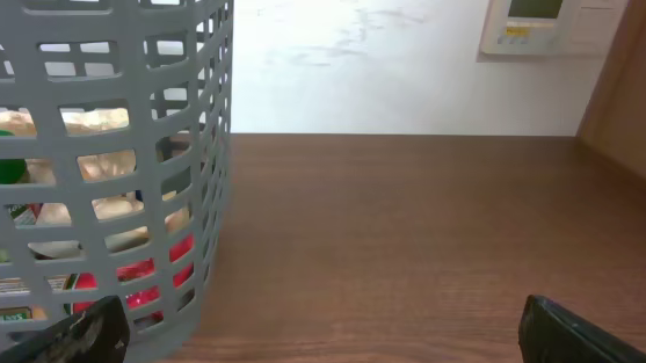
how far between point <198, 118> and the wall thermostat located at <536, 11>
Around 55.2 centimeters.
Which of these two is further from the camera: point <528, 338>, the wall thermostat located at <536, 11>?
The wall thermostat located at <536, 11>.
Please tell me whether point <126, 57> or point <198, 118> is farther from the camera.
Point <198, 118>.
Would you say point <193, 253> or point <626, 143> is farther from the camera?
Point <626, 143>.
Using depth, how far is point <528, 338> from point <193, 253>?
Around 19.7 centimeters.
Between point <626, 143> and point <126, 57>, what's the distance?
Around 70.1 centimeters.
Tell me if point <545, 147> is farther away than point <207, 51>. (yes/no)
Yes.
